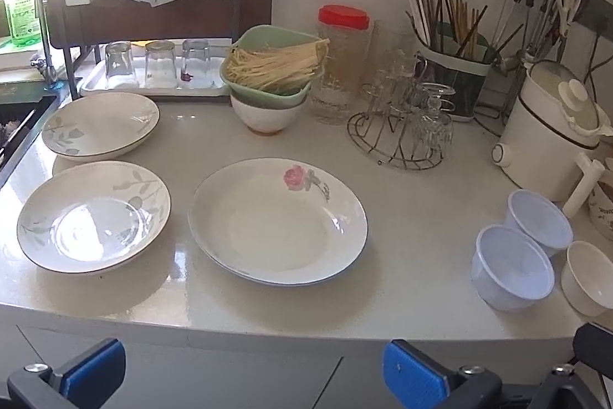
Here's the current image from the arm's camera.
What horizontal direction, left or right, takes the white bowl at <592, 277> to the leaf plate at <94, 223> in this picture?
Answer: Left
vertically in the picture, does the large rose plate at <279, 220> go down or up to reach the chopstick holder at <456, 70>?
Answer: Up
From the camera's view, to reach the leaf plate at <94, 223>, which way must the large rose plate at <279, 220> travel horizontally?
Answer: Left
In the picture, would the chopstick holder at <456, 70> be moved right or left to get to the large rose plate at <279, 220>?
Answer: Left
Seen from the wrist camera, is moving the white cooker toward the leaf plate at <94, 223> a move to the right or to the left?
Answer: Left
